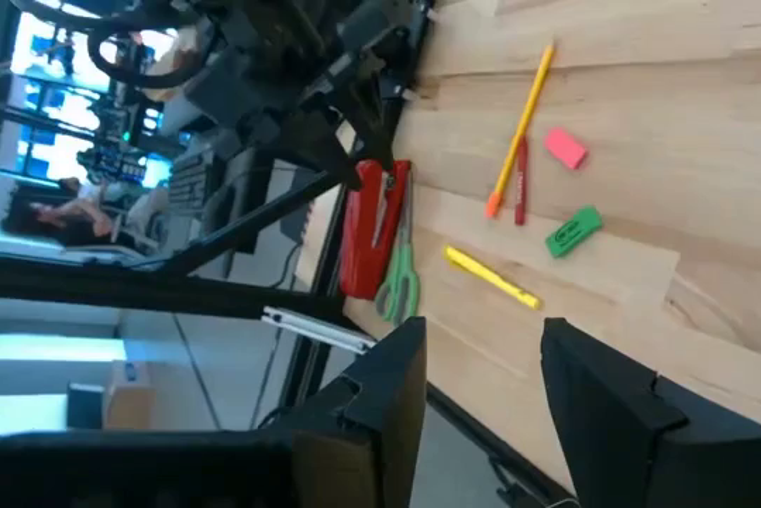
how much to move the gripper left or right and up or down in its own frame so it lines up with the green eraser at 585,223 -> 4.0 inches to the right, 1.9 inches down
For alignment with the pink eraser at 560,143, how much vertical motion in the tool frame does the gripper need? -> 0.3 inches up
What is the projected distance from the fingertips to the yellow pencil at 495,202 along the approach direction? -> 13.5 inches
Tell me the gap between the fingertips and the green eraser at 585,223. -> 11.2 inches
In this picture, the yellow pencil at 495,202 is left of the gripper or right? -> right
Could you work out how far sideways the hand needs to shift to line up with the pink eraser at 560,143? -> 3.6 inches to the right
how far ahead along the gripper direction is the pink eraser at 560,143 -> 12.5 inches
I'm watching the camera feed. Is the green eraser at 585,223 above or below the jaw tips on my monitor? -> above
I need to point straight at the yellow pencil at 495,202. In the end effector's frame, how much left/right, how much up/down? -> 1.5 inches to the right, 2.0 inches down
